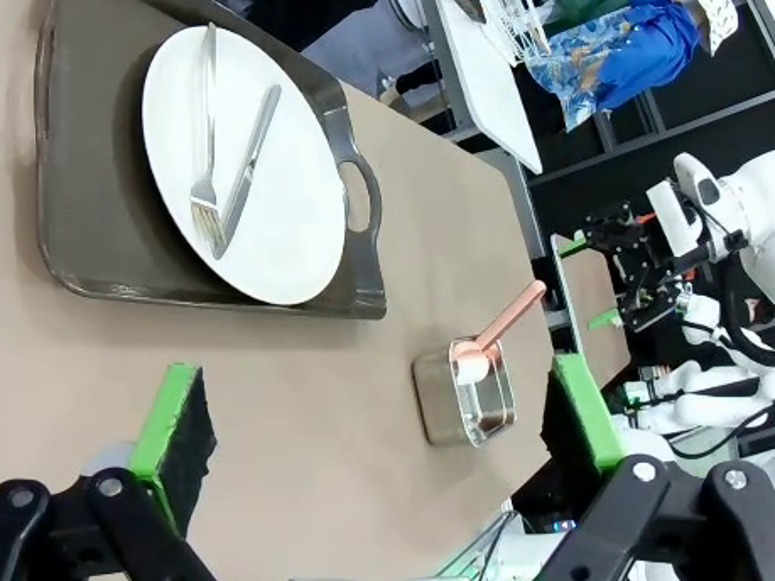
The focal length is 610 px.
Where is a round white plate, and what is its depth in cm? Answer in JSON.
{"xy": [281, 259], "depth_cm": 51.9}
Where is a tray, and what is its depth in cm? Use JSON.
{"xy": [112, 245], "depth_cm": 38.5}
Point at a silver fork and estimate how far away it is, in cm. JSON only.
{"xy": [203, 195], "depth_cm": 46.2}
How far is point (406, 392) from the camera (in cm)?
65.9
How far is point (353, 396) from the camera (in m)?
0.57
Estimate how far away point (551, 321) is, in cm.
213.5
